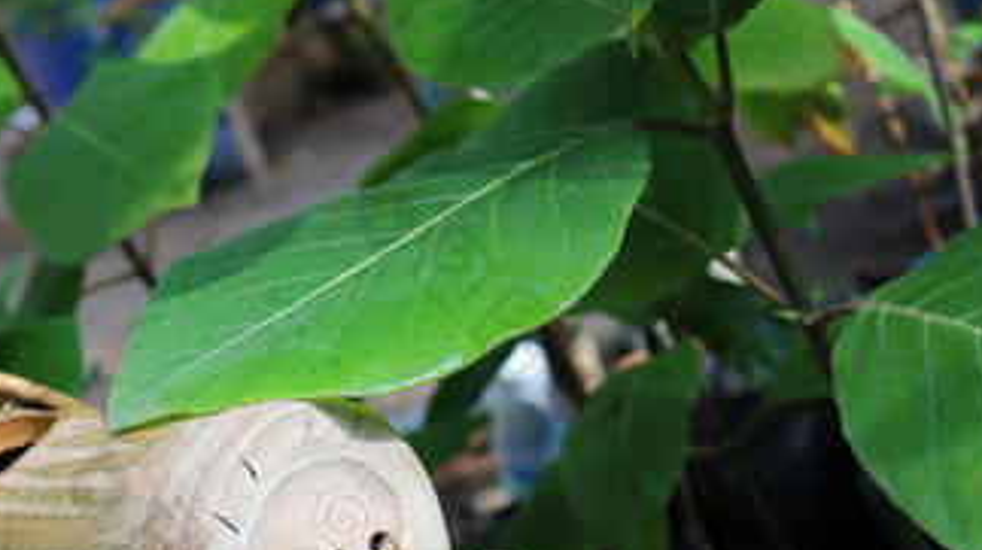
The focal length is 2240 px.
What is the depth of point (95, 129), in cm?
87.9
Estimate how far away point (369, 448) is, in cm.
59.9
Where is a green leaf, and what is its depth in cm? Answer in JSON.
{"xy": [384, 281], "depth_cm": 61.5}
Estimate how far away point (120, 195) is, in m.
0.85
